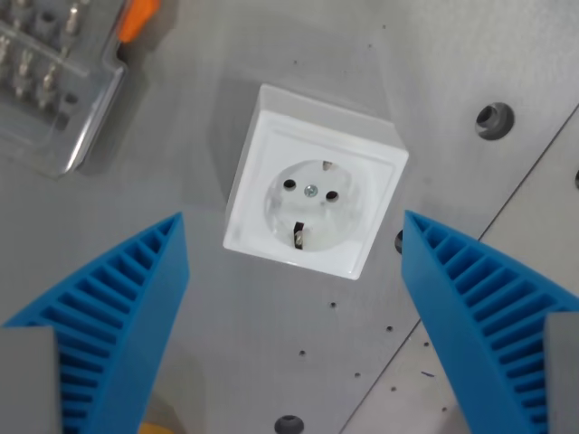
Input: the camera and pixel x=40, y=210 less than 52cm apart?
Output: yes
Input: Quick one: depth of pixel x=277, y=351? (Unit: centimeters)
Output: 31.0
Input: Find the distance between pixel x=58, y=225 and the camera. (Unit: centimeters)
Output: 27.1
Input: For this image, determine the depth of pixel x=270, y=146. (Unit: centimeters)
Output: 20.8
Input: Please tell me the depth of pixel x=356, y=410 as seen from the camera. (Unit: centimeters)
Output: 33.2
Input: Depth estimate for pixel x=458, y=155, please. (Unit: centimeters)
Output: 26.6
